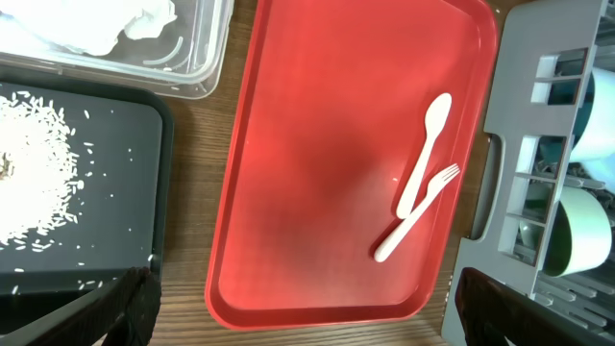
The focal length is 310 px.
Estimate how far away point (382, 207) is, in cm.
37.5
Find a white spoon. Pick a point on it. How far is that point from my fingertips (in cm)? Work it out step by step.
Where the fingertips would meet: at (305, 284), depth ≈ 9.5 cm
White spoon: at (436, 115), depth ≈ 37.6 cm
Ahead = object depth - fingertip depth = 37.6 - 9.5 = 28.1 cm
Right of the fingertips ≈ 15.6 cm
Down from the fingertips ≈ -10.4 cm
Distance = sqrt(ahead^2 + right^2 + down^2) = sqrt(28.1^2 + 15.6^2 + (-10.4)^2) = 33.8 cm
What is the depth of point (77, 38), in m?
0.222
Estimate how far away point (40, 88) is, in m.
0.230
